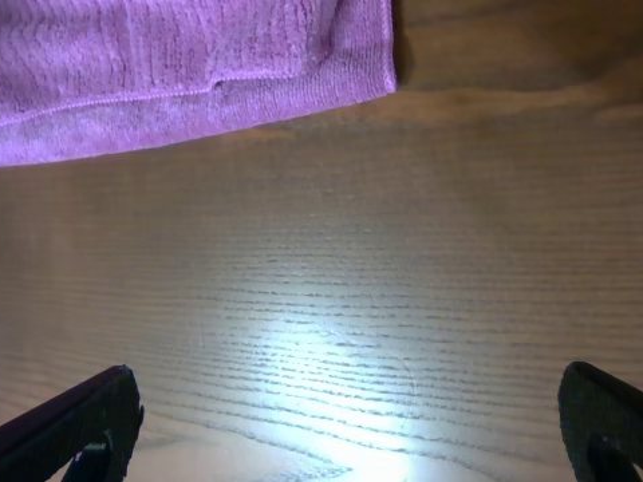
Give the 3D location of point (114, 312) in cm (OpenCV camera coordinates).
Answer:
(-12.8, 4.4, 27.5)

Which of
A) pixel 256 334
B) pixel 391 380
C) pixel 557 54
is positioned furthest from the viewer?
pixel 256 334

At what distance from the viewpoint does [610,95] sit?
0.579ft

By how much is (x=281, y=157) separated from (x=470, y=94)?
0.097 meters

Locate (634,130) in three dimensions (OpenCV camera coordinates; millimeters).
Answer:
(132, -47, 176)

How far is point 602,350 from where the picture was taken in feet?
0.625

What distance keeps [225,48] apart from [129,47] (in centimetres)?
6.3

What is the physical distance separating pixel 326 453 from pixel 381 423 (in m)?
0.038

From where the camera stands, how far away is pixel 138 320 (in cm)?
27.0

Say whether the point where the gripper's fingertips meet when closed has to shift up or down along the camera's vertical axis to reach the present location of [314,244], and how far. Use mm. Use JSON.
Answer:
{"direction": "up", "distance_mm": 33}

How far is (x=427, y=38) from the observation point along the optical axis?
19.6 cm

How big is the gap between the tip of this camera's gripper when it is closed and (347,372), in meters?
0.141

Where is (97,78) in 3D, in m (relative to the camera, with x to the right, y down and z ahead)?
(-0.120, -0.088, 0.237)

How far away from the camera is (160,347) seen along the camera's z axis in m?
0.267

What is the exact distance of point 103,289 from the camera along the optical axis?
0.275 m

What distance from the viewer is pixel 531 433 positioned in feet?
0.674

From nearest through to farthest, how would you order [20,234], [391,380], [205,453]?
[391,380]
[205,453]
[20,234]

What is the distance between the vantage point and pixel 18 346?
0.305 m

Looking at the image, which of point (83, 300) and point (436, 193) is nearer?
point (436, 193)

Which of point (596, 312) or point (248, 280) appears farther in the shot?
point (248, 280)

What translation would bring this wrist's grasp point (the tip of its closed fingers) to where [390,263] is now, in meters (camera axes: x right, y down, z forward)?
(0.031, -0.023, 0.121)

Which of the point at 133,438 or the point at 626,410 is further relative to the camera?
the point at 133,438

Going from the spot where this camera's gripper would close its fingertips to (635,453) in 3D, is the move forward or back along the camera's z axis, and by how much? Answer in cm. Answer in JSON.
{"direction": "back", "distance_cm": 2.5}

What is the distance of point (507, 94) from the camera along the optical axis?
0.189 meters

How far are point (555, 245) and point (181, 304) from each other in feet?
0.664

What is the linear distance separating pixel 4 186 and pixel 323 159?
21.9 centimetres

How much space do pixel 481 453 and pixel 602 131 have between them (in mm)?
162
